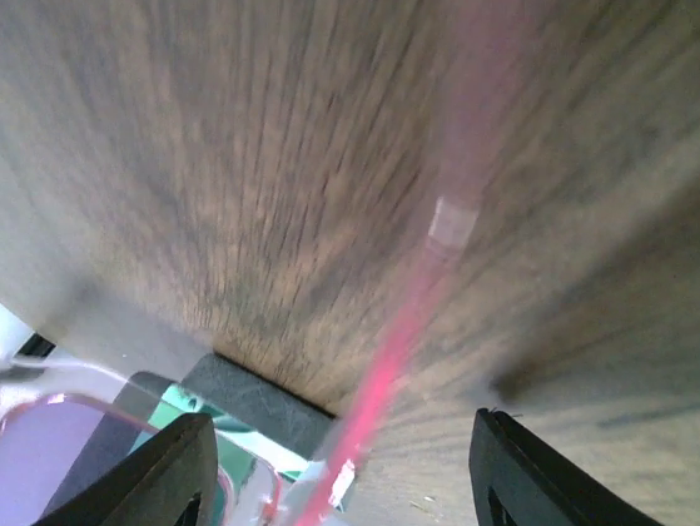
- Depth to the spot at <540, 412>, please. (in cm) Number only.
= 8.7
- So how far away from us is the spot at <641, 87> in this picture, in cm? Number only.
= 3.5
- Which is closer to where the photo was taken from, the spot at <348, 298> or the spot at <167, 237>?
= spot at <348, 298>
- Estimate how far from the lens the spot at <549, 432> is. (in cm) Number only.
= 9.3
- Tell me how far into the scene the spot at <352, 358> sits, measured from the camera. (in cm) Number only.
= 11.2
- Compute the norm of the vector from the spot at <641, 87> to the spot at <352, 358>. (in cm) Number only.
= 8.7
